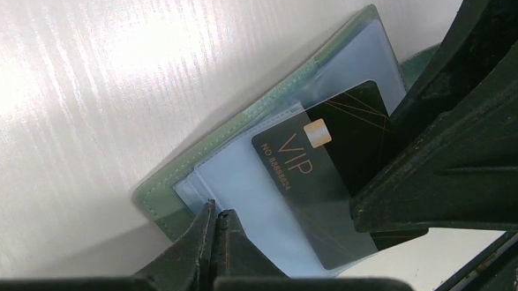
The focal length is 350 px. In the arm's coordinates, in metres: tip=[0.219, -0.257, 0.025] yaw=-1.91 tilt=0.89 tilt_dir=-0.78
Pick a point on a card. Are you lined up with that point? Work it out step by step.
Card: pixel (322, 154)
Spot straight below the gripper: (210, 212)
Offset right in the picture ≈ 0.038 m
Offset up in the picture ≈ 0.026 m
Picture right, in the arm's axes = (cos(yaw), sin(yaw)) = (cos(-1.91), sin(-1.91)) = (-0.333, -0.943)
Picture up, in the arm's axes = (-sin(yaw), cos(yaw)) = (0.943, -0.333)
Move = offset right × picture right + offset up × picture up = 0.038 × (-0.333, -0.943) + 0.026 × (0.943, -0.333) = (0.012, -0.044) m
Goal = tip + move = (0.219, -0.257) + (0.012, -0.044) = (0.231, -0.301) m
Length of the move = √(0.012² + (-0.044)²) = 0.046 m
Lined up (within 0.02 m)? 0.046 ≥ 0.02, so no
